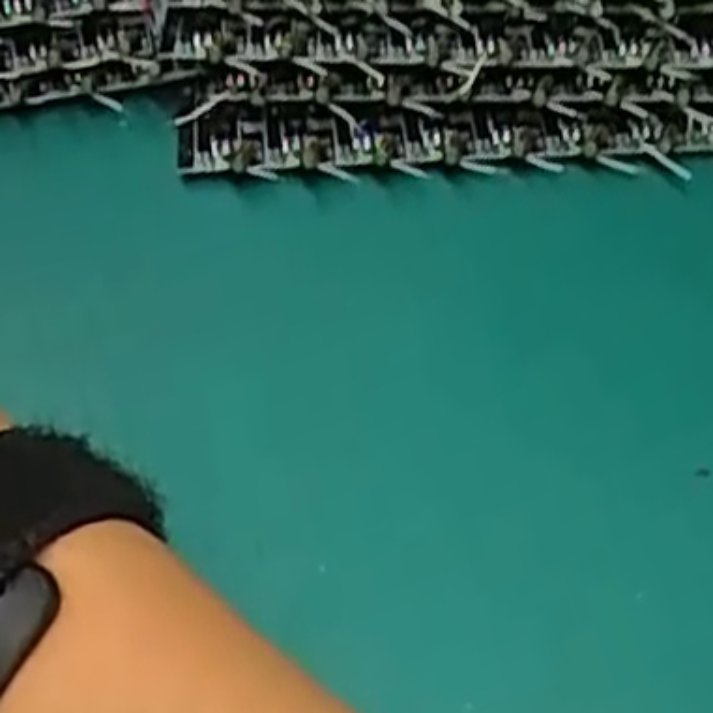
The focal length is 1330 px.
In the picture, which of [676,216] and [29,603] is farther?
[676,216]

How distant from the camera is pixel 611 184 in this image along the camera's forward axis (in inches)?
11.70

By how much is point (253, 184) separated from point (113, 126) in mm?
39

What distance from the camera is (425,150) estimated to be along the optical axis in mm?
300

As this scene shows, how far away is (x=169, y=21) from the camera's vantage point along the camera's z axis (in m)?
0.303

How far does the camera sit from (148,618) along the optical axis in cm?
15.5

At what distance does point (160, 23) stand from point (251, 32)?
2.4cm

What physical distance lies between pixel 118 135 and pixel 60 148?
0.015 m

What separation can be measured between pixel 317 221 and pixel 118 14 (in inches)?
2.85

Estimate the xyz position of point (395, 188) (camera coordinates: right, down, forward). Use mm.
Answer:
(9, -37, 296)

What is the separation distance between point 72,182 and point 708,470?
0.157 m

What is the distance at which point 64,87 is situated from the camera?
0.311 metres

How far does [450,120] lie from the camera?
0.303 m

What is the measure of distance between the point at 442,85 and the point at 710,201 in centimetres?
6.4

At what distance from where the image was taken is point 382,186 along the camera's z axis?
29.7 cm

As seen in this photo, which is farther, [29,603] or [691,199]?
[691,199]

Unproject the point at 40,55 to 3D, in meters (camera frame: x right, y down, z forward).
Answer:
(-0.073, -0.069, 0.307)

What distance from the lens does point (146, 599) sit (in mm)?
158

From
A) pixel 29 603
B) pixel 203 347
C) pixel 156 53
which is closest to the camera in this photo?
pixel 29 603

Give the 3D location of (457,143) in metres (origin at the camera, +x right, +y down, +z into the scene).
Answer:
(0.023, -0.048, 0.301)

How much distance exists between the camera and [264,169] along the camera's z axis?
0.299 meters

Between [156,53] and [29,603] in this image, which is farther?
[156,53]

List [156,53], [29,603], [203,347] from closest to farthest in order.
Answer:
1. [29,603]
2. [203,347]
3. [156,53]
